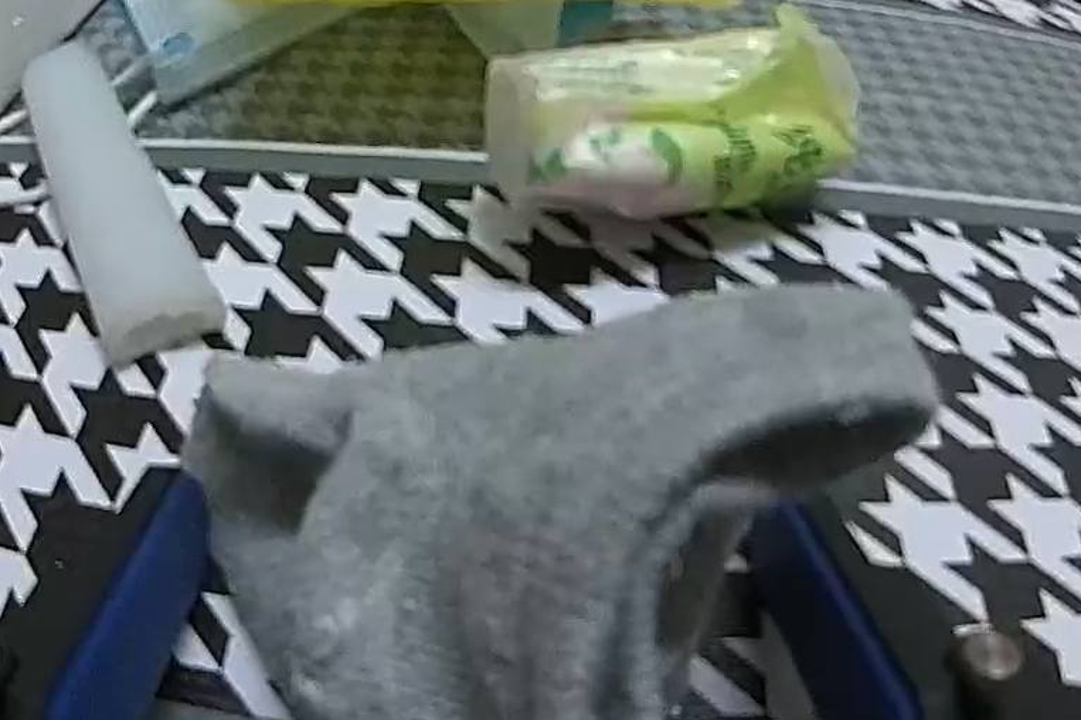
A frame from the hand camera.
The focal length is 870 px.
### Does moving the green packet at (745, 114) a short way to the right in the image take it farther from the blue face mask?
yes

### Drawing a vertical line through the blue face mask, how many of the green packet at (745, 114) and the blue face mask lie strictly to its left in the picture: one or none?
none

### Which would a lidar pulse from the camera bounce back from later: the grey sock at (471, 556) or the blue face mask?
the blue face mask

